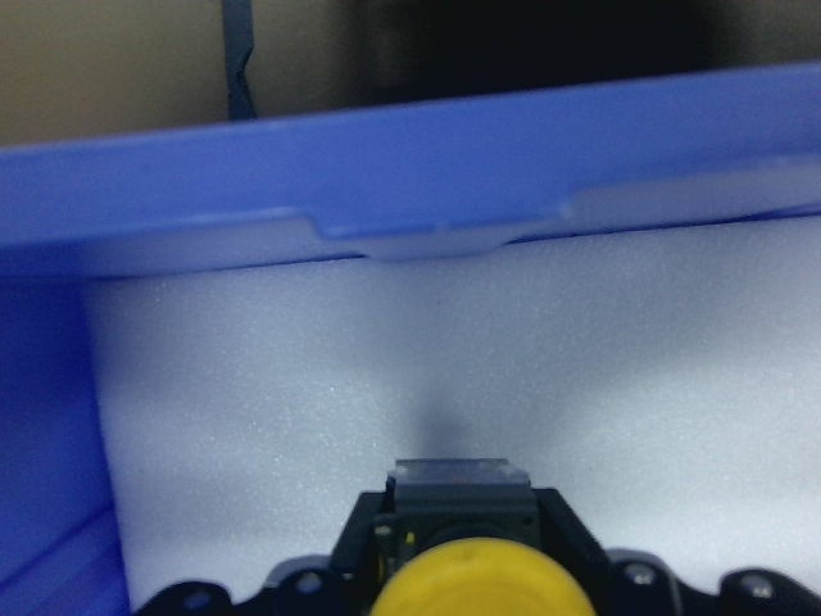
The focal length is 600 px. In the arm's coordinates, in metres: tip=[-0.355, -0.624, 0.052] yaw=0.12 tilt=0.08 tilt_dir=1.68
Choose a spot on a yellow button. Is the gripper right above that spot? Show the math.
Yellow button: at (477, 576)
Where the gripper would land: (450, 482)
Offset right in the picture ~ 0.001 m
Offset up in the picture ~ 0.009 m, after correcting for the viewing angle (in raw pixels, the point is below the landing spot)
Picture right, in the arm's axes = (cos(yaw), sin(yaw)) = (cos(0.12), sin(0.12)) = (0.993, 0.120)
Picture up, in the arm's axes = (-sin(yaw), cos(yaw)) = (-0.120, 0.993)
Move = offset right * picture right + offset up * picture up = 0.001 * (0.993, 0.120) + 0.009 * (-0.120, 0.993) = (0.000, 0.009) m
New position = tip + move = (-0.355, -0.624) + (0.000, 0.009) = (-0.355, -0.615) m
Length of the move = sqrt(0.000**2 + 0.009**2) = 0.009 m
Lined up (within 0.02 m)? 0.009 < 0.02, so yes
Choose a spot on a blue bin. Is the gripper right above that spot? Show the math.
Blue bin: at (480, 173)
Where the gripper would land: (450, 482)
Offset right in the picture ~ -0.001 m
Offset up in the picture ~ 0.076 m
Picture right, in the arm's axes = (cos(yaw), sin(yaw)) = (cos(0.12), sin(0.12)) = (0.993, 0.120)
Picture up, in the arm's axes = (-sin(yaw), cos(yaw)) = (-0.120, 0.993)
Move = offset right * picture right + offset up * picture up = -0.001 * (0.993, 0.120) + 0.076 * (-0.120, 0.993) = (-0.010, 0.075) m
New position = tip + move = (-0.355, -0.624) + (-0.010, 0.075) = (-0.365, -0.549) m
Length of the move = sqrt((-0.010)**2 + 0.075**2) = 0.076 m
Lined up (within 0.02 m)? 0.076 >= 0.02, so no
